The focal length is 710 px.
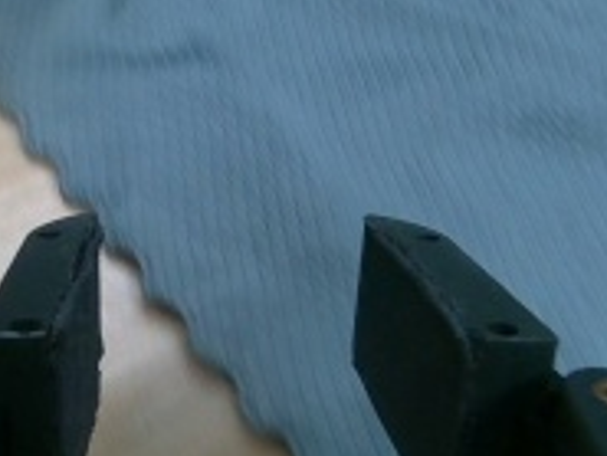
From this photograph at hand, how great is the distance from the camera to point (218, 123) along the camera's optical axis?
146 mm

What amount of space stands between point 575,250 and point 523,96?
43mm

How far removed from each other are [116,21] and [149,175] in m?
0.043

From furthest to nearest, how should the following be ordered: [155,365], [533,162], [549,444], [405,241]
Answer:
[533,162] → [155,365] → [405,241] → [549,444]

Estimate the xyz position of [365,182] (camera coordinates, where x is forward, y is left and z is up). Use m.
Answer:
(0.137, -0.011, 0.009)

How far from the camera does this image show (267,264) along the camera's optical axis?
0.430ft

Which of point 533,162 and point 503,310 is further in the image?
point 533,162

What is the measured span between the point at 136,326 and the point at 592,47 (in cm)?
12.8

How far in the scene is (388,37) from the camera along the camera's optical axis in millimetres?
170

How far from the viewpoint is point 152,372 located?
4.71 inches

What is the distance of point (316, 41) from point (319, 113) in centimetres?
2.6

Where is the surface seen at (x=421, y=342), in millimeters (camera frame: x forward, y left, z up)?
(84, -13, -13)

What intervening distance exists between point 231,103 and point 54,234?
0.224 ft

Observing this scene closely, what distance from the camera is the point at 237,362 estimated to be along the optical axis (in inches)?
4.83

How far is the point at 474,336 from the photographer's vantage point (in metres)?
0.076

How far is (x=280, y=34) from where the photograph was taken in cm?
16.4

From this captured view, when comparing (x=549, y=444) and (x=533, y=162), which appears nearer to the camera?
(x=549, y=444)

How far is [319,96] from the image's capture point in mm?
152

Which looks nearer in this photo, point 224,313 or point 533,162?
point 224,313

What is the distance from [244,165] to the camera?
0.467ft

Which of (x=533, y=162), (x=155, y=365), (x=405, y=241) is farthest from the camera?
(x=533, y=162)

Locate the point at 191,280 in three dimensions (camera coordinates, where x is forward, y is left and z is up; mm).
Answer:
(129, 21, -10)

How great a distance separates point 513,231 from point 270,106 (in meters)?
0.052
